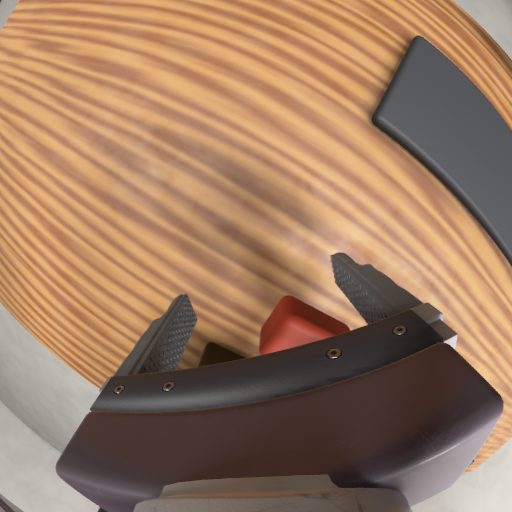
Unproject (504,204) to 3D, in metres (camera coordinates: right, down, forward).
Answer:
(0.341, -0.071, 0.215)

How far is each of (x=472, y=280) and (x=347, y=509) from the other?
1.289ft

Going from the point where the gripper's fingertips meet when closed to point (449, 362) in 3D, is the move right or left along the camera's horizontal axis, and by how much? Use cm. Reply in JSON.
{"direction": "right", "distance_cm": 4.1}

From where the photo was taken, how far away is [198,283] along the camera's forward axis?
0.289m

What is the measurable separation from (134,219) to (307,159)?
0.688ft

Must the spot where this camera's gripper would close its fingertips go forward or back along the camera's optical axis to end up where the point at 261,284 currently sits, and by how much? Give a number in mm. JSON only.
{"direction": "forward", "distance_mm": 101}

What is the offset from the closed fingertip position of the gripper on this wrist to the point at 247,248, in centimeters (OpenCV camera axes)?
(-1.3, -3.3, 9.0)

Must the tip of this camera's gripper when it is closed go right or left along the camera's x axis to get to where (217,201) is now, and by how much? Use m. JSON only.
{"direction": "left", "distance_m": 0.045}

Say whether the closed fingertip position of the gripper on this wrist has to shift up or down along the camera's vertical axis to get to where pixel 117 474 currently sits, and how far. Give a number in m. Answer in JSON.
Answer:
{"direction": "down", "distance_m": 0.024}

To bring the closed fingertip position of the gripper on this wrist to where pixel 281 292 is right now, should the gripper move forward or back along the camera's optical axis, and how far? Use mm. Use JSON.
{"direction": "forward", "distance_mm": 102}

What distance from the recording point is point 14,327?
1.375 metres

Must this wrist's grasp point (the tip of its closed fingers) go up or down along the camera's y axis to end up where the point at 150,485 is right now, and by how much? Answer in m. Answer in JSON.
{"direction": "down", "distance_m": 0.022}

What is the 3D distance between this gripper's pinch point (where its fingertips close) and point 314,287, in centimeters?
11.8

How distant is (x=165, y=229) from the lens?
0.274 meters

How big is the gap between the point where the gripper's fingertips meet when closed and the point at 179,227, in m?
0.139

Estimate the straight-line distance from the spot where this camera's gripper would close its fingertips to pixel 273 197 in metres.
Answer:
0.115

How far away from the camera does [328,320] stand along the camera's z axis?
0.604ft

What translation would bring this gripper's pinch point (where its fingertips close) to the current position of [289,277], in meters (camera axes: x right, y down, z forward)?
(0.034, -0.001, 0.097)

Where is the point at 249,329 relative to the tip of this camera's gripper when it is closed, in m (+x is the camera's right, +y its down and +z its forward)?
(-0.012, 0.067, 0.118)

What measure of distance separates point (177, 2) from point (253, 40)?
5.18 inches
